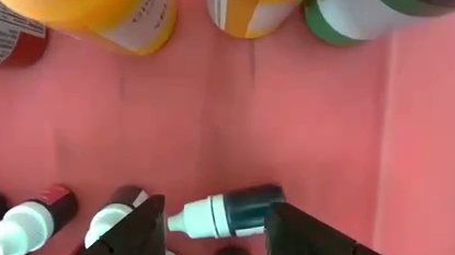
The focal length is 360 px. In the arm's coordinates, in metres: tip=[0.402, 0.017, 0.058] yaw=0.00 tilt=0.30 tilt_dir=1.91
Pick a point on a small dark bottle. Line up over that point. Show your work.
Small dark bottle: pixel (228, 211)
Where the gripper would land: (221, 195)
Error right in the picture ≈ 0.002 m
Error up in the picture ≈ -0.006 m
Picture right, in the arm's axes = (cos(yaw), sin(yaw)) = (cos(0.00), sin(0.00)) = (1.000, 0.000)
Picture up, in the arm's axes = (-sin(yaw), cos(yaw)) = (0.000, 1.000)
Move = error right × picture right + error up × picture up = 0.002 × (1.000, 0.000) + (-0.006) × (0.000, 1.000) = (0.002, -0.006) m
Goal = tip + move = (0.402, 0.017) + (0.002, -0.006) = (0.404, 0.011) m
Length of the move = √(0.002² + (-0.006)²) = 0.006 m
Lined up to begin with (within 0.02 m)? 0.006 < 0.02, so yes
